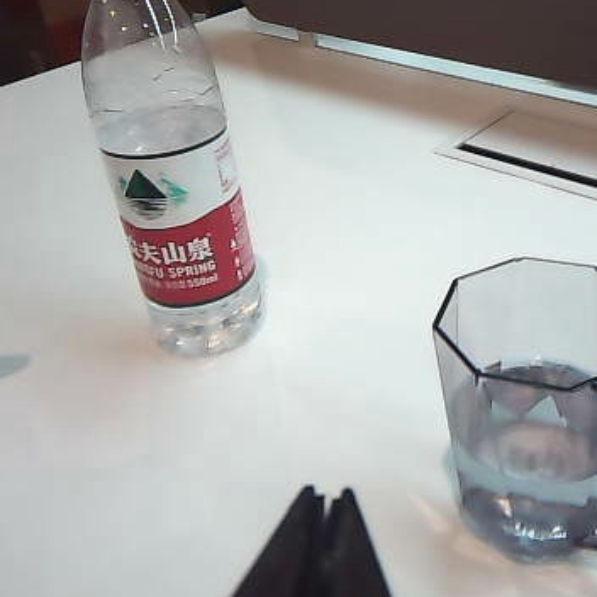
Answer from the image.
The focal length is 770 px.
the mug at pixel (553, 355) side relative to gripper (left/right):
right
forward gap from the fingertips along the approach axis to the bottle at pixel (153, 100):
27.3 cm
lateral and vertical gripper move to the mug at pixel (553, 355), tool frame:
7.1 cm to the right and 14.5 cm down
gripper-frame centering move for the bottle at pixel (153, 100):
11.3 cm to the left and 5.9 cm down
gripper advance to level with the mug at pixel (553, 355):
19.7 cm
